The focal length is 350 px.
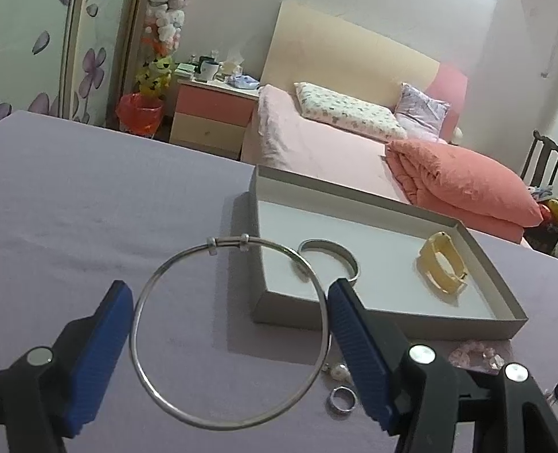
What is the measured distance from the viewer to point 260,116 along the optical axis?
1.741 metres

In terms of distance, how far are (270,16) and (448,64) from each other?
52.93 inches

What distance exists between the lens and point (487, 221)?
4.408 ft

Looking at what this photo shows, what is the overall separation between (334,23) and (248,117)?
845mm

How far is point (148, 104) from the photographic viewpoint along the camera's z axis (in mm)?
1870

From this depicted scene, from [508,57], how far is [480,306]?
9.217 feet

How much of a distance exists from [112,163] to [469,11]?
2709 millimetres

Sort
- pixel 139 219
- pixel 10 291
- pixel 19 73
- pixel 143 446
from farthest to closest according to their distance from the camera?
pixel 19 73 → pixel 139 219 → pixel 10 291 → pixel 143 446

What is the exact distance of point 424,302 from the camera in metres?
0.356

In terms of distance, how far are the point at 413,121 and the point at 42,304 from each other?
7.789ft

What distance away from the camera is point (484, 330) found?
1.039ft

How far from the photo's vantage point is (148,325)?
0.231 meters

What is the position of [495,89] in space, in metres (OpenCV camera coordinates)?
(1.796, -1.046, 2.309)

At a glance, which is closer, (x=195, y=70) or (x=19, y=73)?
(x=19, y=73)

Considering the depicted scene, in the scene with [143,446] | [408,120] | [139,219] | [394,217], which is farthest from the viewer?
[408,120]

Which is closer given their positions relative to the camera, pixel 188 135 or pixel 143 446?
pixel 143 446

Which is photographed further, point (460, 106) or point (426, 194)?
point (460, 106)

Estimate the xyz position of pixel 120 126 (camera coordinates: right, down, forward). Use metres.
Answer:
(-0.892, -0.563, 1.792)

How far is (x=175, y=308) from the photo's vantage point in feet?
0.827

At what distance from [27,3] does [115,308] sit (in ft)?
3.946

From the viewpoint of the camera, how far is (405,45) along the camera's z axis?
6.847 feet

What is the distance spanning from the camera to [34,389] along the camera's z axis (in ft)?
0.187

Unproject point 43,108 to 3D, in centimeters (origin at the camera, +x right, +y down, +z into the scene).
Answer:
(-92.0, -45.7, 110.5)
